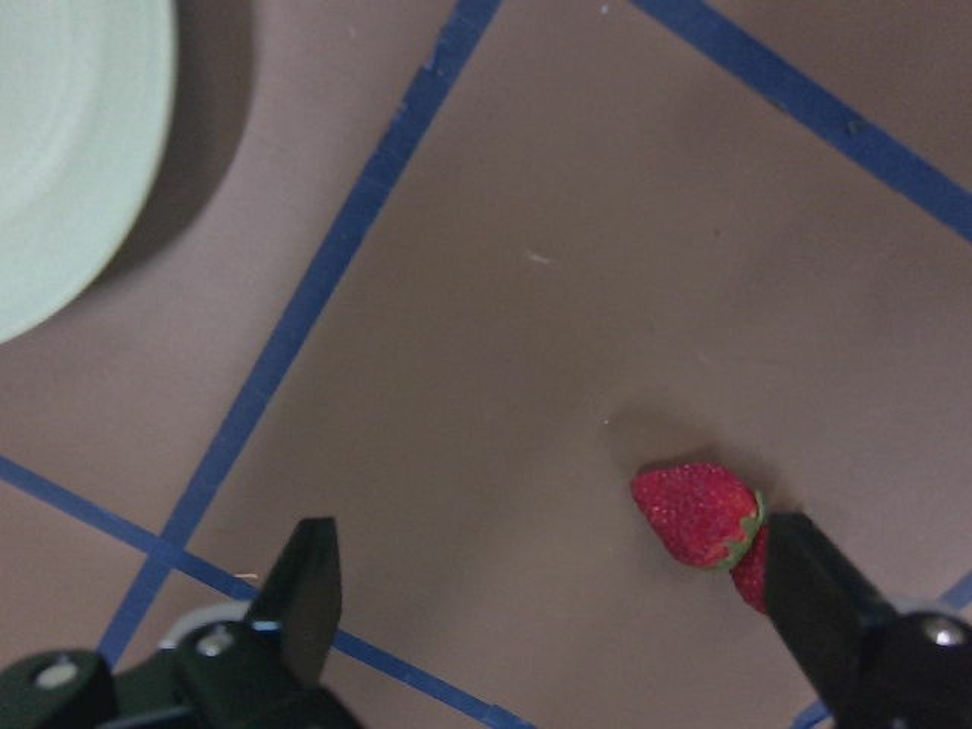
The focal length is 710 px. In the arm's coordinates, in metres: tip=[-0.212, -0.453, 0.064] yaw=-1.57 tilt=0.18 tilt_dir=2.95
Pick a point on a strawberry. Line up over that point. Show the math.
Strawberry: at (700, 509)
Spot straight below the gripper: (545, 402)
Gap right in the picture ≈ 0.046 m
Gap up in the picture ≈ -0.023 m
Picture right, in the arm's axes = (cos(yaw), sin(yaw)) = (cos(-1.57), sin(-1.57)) = (0.001, -1.000)
Picture up, in the arm's axes = (-sin(yaw), cos(yaw)) = (1.000, 0.001)
Move = gap right * picture right + gap up * picture up = 0.046 * (0.001, -1.000) + (-0.023) * (1.000, 0.001) = (-0.023, -0.046) m
Target = tip + move = (-0.212, -0.453) + (-0.023, -0.046) = (-0.235, -0.499) m
Distance to move = sqrt((-0.023)^2 + (-0.046)^2) = 0.051 m
Lined up to begin with (within 0.02 m)? 0.051 >= 0.02, so no
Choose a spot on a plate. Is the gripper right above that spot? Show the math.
Plate: at (85, 64)
Spot straight below the gripper: (545, 402)
Gap right in the picture ≈ -0.119 m
Gap up in the picture ≈ 0.102 m
Picture right, in the arm's axes = (cos(yaw), sin(yaw)) = (cos(-1.57), sin(-1.57)) = (0.001, -1.000)
Picture up, in the arm's axes = (-sin(yaw), cos(yaw)) = (1.000, 0.001)
Move = gap right * picture right + gap up * picture up = -0.119 * (0.001, -1.000) + 0.102 * (1.000, 0.001) = (0.102, 0.119) m
Target = tip + move = (-0.212, -0.453) + (0.102, 0.119) = (-0.110, -0.334) m
Distance to move = sqrt(0.102^2 + 0.119^2) = 0.157 m
Lined up (within 0.02 m)? 0.157 >= 0.02, so no
